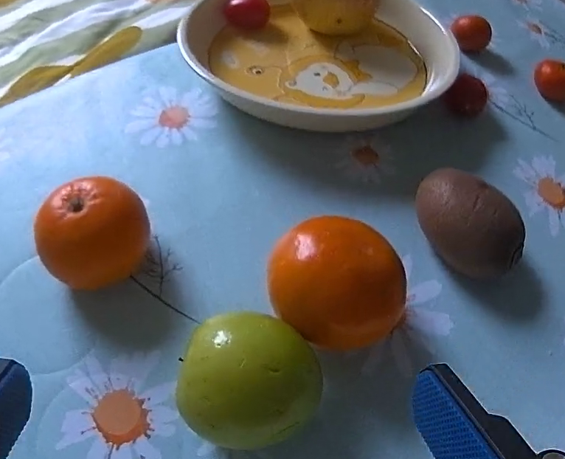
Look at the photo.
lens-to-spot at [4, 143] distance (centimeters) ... 27
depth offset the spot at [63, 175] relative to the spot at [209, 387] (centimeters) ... 11
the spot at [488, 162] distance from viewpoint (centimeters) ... 28
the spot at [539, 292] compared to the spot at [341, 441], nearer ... spot at [341, 441]
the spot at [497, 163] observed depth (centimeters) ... 28
